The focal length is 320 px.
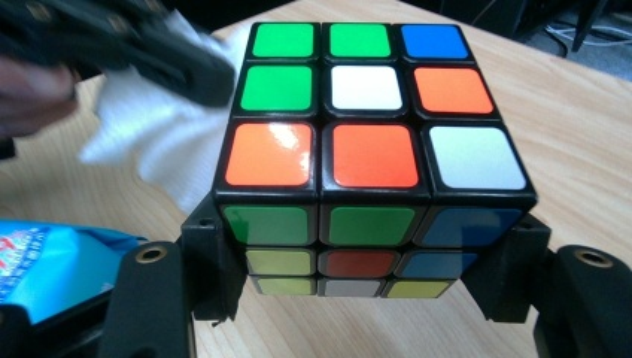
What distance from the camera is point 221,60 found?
0.127 meters

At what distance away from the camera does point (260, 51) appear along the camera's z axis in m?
0.070

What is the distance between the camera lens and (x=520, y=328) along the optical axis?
16.0cm

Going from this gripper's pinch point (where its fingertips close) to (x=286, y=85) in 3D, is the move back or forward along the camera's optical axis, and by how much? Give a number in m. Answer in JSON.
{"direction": "back", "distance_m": 0.048}

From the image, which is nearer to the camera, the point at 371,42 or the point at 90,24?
the point at 371,42

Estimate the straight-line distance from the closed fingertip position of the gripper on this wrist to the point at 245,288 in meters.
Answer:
0.104

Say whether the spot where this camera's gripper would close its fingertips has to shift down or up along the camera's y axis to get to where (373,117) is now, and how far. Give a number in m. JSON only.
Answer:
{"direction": "up", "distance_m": 0.020}

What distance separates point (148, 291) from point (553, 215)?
0.230m

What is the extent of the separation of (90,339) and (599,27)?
2.155m

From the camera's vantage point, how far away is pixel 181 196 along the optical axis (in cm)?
16.9

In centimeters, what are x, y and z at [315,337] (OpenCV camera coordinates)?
(0.0, 8.1, 16.6)

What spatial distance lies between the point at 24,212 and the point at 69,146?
0.237ft

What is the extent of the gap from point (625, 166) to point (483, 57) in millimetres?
162

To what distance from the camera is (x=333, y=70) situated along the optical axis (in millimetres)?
66

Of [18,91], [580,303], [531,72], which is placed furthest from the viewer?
[531,72]

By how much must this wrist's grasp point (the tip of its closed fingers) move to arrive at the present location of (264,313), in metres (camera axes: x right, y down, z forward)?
(-0.036, 0.065, 0.063)

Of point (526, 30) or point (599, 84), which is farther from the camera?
point (526, 30)

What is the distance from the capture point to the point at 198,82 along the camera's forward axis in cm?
13.0

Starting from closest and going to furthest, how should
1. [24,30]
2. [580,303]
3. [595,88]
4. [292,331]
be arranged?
[580,303], [24,30], [292,331], [595,88]

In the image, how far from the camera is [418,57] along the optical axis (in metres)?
0.067

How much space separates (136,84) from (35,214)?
17.6cm

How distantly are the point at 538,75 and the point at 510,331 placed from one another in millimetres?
248

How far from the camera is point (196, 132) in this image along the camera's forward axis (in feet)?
0.486

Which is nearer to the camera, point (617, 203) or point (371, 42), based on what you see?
point (371, 42)

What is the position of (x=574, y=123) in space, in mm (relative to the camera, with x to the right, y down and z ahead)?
(205, -45, 253)

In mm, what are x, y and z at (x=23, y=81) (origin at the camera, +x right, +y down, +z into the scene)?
(-117, -40, 129)

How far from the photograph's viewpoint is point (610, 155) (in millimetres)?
229
